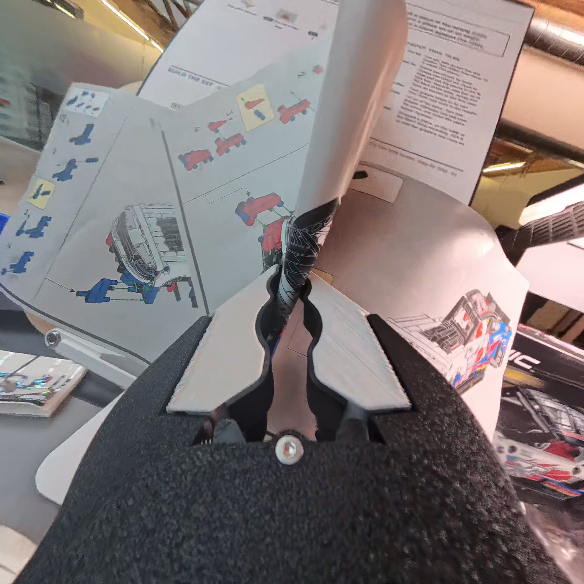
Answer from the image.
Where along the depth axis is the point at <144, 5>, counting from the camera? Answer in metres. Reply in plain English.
The point at <144, 5> has a depth from the camera of 3.334 m.
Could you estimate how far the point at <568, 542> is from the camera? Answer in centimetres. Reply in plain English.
Looking through the camera, the point at <568, 542> is about 28.3 cm away.
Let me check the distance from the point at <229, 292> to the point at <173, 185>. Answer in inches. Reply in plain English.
Going straight from the point at <229, 292> to the point at <173, 185> covers 3.8 in.
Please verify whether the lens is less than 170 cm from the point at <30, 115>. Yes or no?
no
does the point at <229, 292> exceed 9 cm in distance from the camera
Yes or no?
yes
